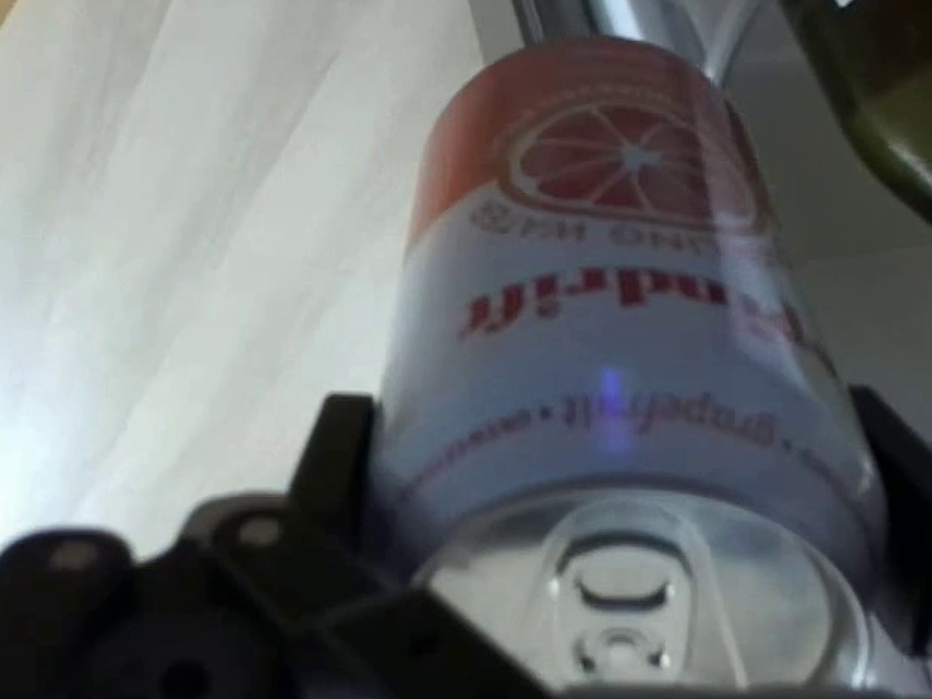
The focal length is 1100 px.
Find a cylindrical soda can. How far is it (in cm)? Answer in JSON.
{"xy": [631, 493], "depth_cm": 12.0}
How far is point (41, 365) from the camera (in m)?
1.930
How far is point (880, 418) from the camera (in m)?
0.147
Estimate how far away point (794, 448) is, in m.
0.125
